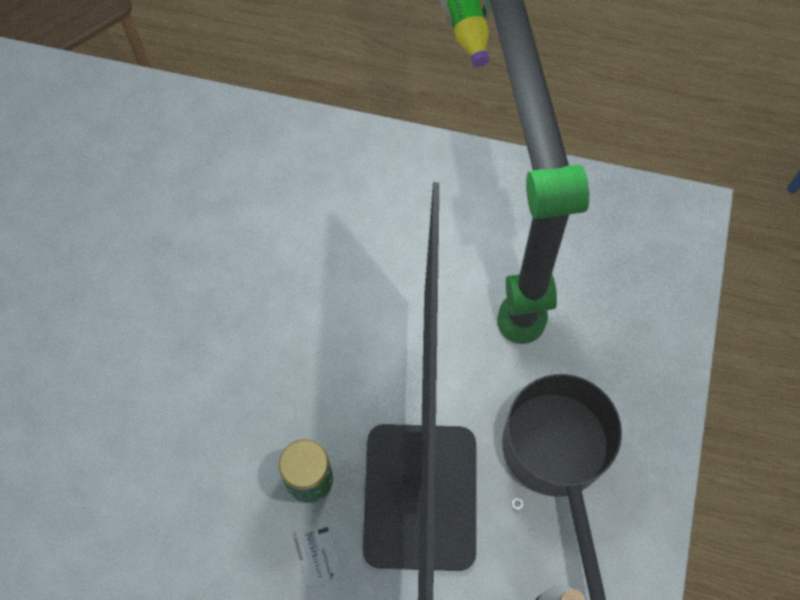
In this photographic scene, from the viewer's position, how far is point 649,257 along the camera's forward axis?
5.455 ft

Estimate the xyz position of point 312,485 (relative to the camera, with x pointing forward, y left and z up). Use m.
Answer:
(1.403, 0.125, -0.265)

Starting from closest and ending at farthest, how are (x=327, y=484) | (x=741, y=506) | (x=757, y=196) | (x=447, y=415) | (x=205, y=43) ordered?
(x=327, y=484), (x=447, y=415), (x=741, y=506), (x=757, y=196), (x=205, y=43)

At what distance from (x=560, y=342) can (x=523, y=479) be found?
0.244 meters

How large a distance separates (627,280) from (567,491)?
0.406 m

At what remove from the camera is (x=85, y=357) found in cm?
158.8

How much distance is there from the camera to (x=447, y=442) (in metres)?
1.529

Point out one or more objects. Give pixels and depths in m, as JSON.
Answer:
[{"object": "monitor", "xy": [452, 471], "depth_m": 1.512}, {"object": "bottle", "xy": [470, 29], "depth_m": 1.682}]

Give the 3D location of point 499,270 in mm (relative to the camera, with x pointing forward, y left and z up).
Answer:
(1652, -167, 50)

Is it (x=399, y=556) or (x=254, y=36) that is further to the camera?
(x=254, y=36)

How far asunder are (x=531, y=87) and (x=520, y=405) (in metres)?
0.516

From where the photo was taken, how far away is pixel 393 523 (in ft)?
4.860

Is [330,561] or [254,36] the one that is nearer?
[330,561]

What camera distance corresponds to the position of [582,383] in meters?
1.493

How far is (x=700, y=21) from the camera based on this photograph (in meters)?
2.869

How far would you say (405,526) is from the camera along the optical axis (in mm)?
1480

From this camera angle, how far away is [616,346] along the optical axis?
5.255ft

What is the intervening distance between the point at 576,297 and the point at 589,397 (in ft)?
0.629
